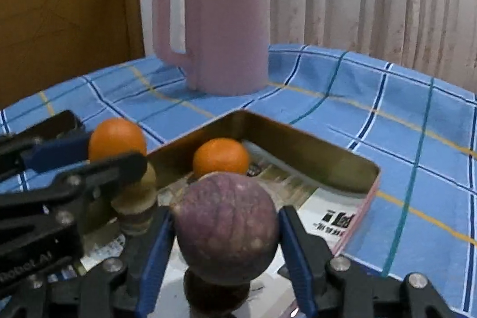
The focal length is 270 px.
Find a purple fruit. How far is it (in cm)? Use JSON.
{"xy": [226, 213], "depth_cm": 9.7}
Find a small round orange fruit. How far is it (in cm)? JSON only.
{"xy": [115, 137], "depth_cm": 14.6}
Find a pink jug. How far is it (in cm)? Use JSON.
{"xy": [226, 59], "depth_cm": 38.4}
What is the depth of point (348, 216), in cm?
19.0
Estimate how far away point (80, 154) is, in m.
0.15
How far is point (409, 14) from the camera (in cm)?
106.3
